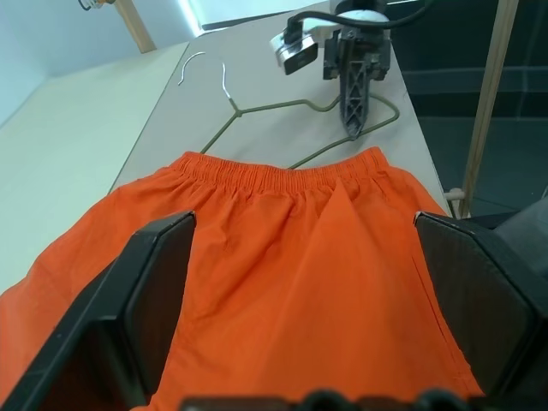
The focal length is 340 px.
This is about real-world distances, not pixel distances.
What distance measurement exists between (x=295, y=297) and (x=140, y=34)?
769mm

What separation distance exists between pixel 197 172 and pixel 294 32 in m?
0.172

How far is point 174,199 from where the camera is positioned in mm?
358

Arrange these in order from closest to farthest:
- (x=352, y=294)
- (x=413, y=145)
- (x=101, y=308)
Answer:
(x=101, y=308) < (x=352, y=294) < (x=413, y=145)

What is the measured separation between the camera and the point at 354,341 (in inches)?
8.56

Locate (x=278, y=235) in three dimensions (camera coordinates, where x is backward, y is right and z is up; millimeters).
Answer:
(-307, 5, -27)

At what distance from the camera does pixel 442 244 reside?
9.0 cm

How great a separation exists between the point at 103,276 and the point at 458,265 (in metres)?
0.080

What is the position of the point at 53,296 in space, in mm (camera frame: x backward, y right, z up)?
(-324, -212, -88)

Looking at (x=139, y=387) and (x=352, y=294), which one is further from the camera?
(x=352, y=294)

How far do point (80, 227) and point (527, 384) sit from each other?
0.415 meters

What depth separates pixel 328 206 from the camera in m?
0.288

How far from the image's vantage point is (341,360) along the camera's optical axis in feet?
0.704

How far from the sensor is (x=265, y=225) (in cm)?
31.2

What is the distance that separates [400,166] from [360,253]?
12.6 centimetres

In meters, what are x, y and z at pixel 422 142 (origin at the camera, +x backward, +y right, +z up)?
(-0.340, 0.150, 0.064)

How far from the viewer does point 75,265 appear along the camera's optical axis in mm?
346

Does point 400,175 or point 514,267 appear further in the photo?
point 400,175

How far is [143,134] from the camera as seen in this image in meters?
0.529

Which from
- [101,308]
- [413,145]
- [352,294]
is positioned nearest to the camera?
[101,308]

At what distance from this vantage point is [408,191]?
28.1cm

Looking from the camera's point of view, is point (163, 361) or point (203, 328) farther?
point (203, 328)

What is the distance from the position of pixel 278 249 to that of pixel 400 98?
23.7 cm
